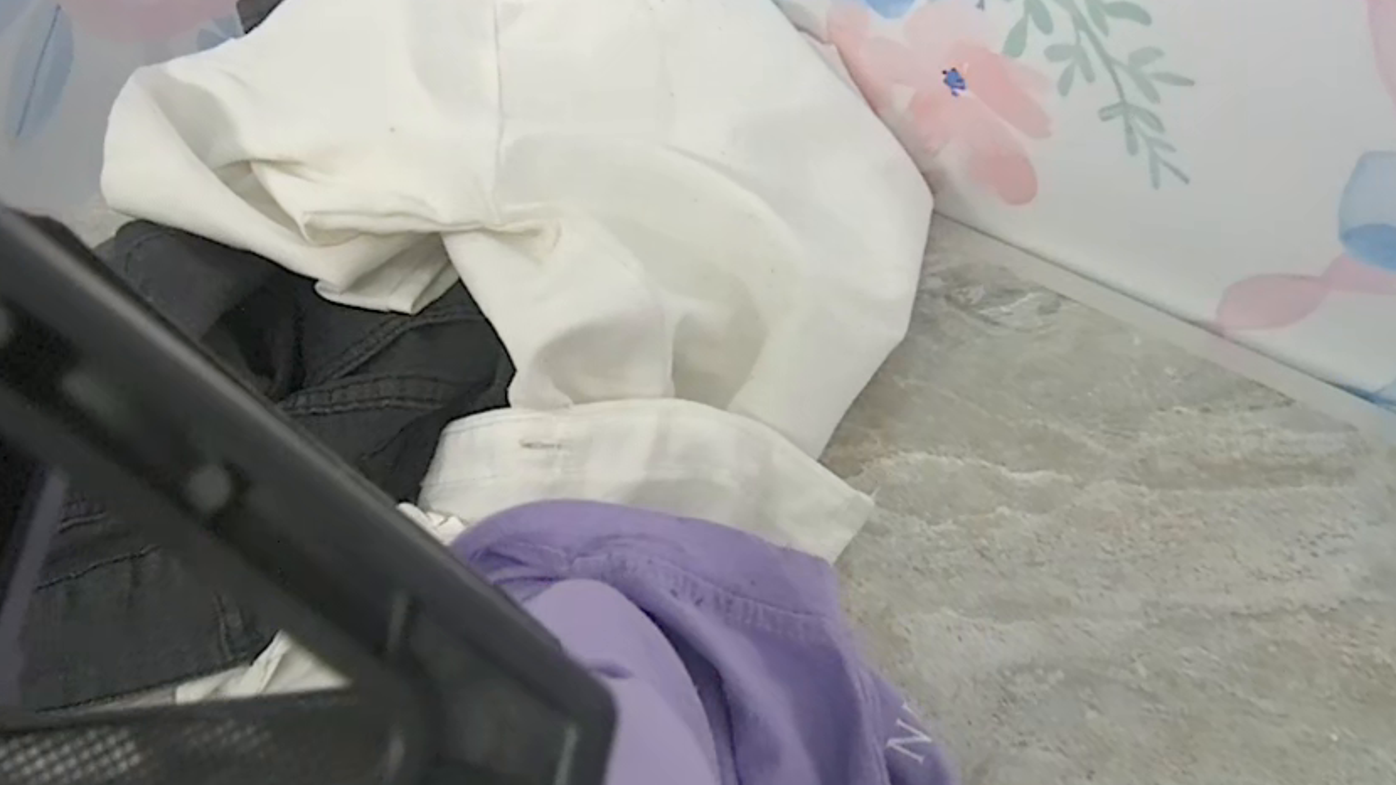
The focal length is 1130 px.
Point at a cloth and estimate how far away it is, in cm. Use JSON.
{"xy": [521, 112], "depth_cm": 47.8}
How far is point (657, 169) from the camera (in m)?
0.460
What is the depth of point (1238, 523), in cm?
42.9
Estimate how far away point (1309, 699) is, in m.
0.386
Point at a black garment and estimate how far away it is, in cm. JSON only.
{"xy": [376, 378], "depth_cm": 43.4}
